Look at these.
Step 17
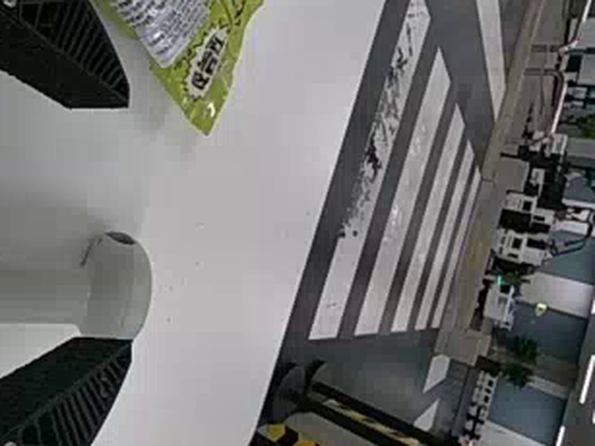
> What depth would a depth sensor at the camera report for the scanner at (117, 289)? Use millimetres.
around 238 millimetres
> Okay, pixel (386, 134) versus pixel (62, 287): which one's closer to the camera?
pixel (62, 287)
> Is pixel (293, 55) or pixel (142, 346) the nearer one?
pixel (142, 346)
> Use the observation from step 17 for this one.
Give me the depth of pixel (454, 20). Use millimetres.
around 3349 millimetres
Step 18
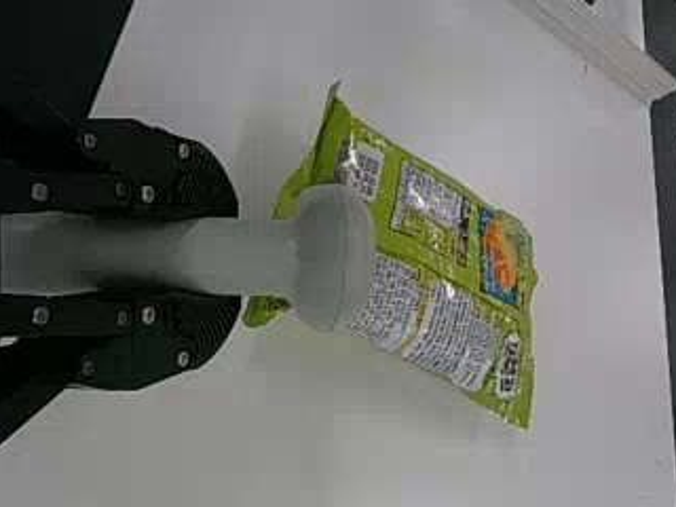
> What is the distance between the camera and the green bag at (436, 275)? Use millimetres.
around 294 millimetres
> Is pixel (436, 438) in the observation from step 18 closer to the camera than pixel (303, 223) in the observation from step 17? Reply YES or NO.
YES
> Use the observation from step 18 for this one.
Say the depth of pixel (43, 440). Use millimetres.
around 231 millimetres
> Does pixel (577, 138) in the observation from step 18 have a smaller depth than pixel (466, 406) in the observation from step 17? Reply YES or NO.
YES
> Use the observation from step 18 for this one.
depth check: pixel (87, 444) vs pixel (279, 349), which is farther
pixel (279, 349)
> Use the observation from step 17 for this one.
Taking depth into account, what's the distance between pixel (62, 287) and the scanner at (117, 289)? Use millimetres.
around 29 millimetres
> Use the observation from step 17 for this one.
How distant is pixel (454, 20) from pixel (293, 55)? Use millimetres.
around 3481 millimetres
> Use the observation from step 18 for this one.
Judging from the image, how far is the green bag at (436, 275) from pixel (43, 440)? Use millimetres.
around 225 millimetres
